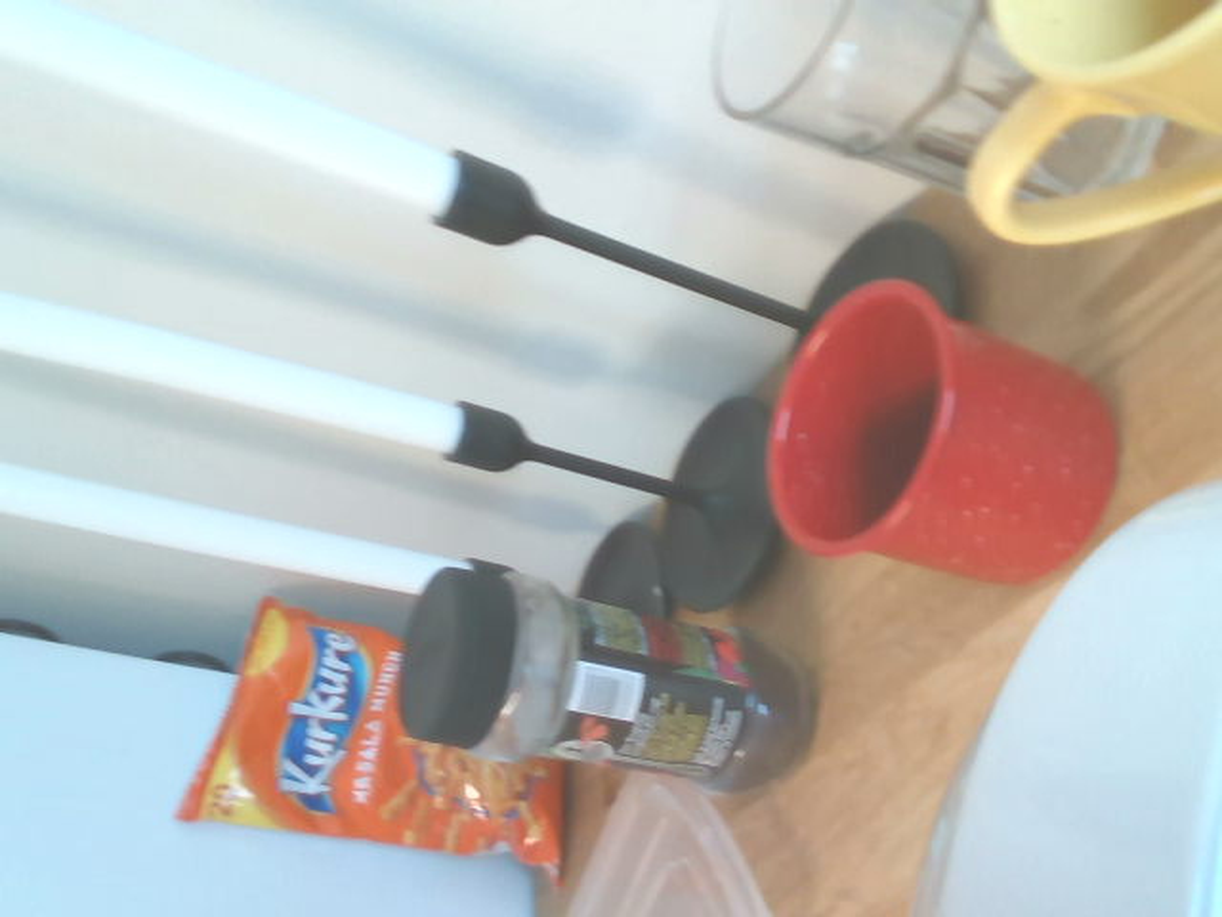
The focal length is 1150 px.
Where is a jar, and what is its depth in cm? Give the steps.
Position in the image: (611, 690)
Edge pixels: (406, 641), (810, 742)
Size in the image = √((810 - 406)² + (742 - 641)²) = 416 px
True size ≈ 15.8 cm
Distance from the camera = focal length · true size / size in the image = 1150 · 15.8 / 416 = 43.7 cm
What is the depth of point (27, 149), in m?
0.452
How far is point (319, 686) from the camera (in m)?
0.627
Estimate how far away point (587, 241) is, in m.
0.416
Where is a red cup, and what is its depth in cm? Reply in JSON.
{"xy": [936, 440], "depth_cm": 31.5}
